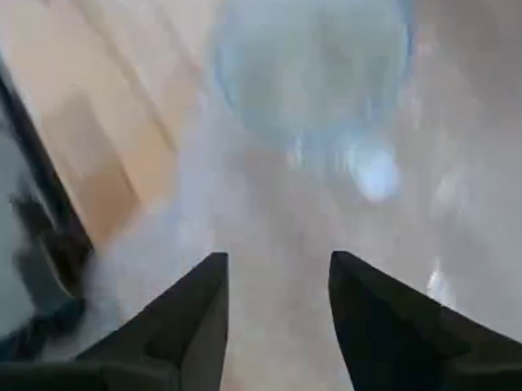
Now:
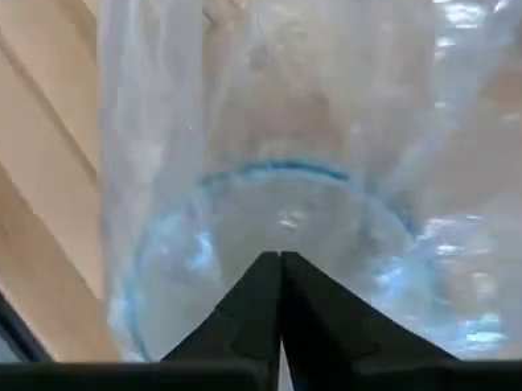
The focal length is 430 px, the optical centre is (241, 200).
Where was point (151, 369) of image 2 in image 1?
on the gripper
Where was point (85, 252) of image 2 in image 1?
hidden
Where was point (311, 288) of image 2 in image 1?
on the gripper
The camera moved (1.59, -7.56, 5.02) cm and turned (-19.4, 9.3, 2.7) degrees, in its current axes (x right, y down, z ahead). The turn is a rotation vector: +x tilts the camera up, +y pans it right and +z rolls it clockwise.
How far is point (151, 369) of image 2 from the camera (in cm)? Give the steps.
In image 1: it moves with the camera, so can't triangulate
Depth by eye: about 3.4 cm
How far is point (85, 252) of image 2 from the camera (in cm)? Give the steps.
In image 1: hidden, so can't triangulate
Depth by eye: about 23.0 cm
